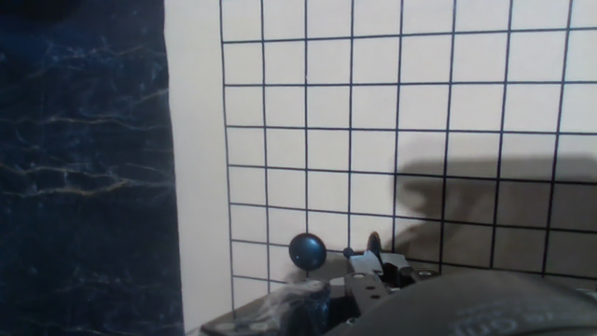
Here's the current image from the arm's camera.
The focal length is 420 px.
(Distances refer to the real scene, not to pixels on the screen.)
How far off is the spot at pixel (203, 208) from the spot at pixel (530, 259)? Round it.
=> Approximately 18 centimeters
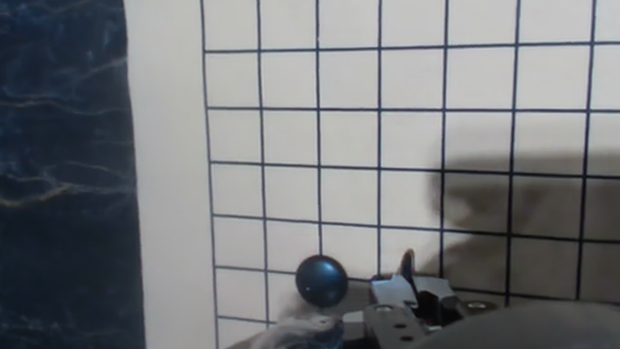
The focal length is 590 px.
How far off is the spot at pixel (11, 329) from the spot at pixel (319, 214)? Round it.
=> Approximately 17 centimeters
